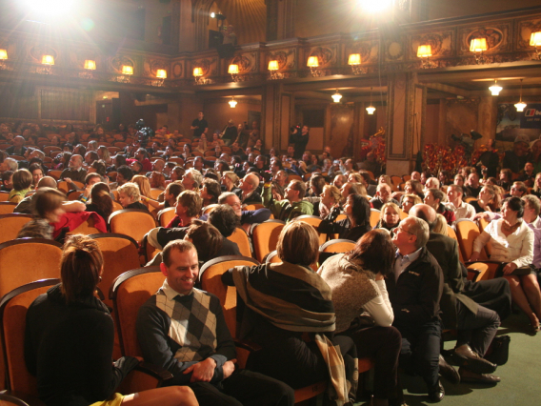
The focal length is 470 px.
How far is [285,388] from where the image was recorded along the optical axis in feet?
6.65

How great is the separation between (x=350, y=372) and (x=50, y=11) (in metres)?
16.2

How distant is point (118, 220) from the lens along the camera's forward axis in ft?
12.4

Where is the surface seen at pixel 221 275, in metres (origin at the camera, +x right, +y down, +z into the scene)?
(-0.26, 0.39, 2.48)

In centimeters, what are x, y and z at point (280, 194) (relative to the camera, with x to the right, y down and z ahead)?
(12, -9, 541)

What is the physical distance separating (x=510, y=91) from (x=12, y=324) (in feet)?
46.6

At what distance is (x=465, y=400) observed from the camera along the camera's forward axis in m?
2.71

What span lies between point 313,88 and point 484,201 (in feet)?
27.4

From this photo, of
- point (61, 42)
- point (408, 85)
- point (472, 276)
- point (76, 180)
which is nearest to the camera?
point (472, 276)

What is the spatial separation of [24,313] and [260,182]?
15.6 ft

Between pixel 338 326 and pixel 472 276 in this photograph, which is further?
pixel 472 276

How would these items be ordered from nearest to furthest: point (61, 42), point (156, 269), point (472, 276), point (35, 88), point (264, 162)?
point (156, 269) → point (472, 276) → point (264, 162) → point (61, 42) → point (35, 88)

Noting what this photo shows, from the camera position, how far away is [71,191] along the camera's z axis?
5700 mm

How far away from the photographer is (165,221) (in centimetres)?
420

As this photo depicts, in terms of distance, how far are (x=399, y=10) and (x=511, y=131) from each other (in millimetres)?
5265

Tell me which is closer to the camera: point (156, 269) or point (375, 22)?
point (156, 269)

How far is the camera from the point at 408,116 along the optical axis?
11061mm

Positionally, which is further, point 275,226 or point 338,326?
point 275,226

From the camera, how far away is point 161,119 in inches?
729

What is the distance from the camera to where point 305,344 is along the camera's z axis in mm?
2173

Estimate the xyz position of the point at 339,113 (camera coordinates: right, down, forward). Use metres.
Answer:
(2.49, -3.21, 16.78)

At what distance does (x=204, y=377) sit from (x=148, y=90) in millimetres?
14811

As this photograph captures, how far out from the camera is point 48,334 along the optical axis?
1.65 meters
